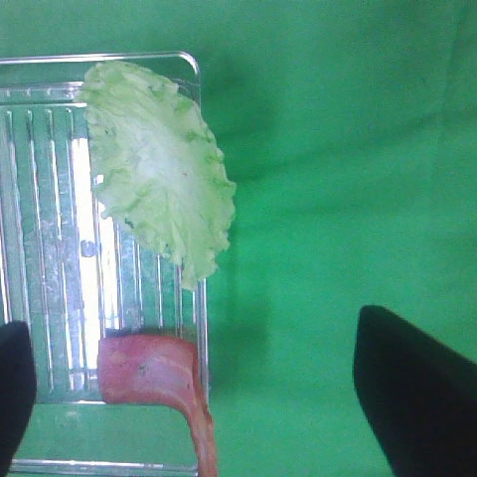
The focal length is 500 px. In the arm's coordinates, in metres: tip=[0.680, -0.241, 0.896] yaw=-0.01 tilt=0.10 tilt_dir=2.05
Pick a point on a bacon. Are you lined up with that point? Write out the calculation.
Bacon: at (143, 368)
Where the gripper would land: (190, 237)
Offset right in the picture ≈ -0.026 m
Offset up in the picture ≈ -0.095 m
Picture right, in the arm's axes = (cos(yaw), sin(yaw)) = (cos(-0.01), sin(-0.01)) = (1.000, -0.010)
Picture up, in the arm's axes = (-sin(yaw), cos(yaw)) = (0.010, 1.000)
Move = offset right * picture right + offset up * picture up = -0.026 * (1.000, -0.010) + (-0.095) * (0.010, 1.000) = (-0.027, -0.095) m
Goal = tip + move = (0.680, -0.241) + (-0.027, -0.095) = (0.653, -0.336) m
Length of the move = sqrt((-0.027)^2 + (-0.095)^2) = 0.099 m
Lined up (within 0.02 m)? 0.099 >= 0.02, so no
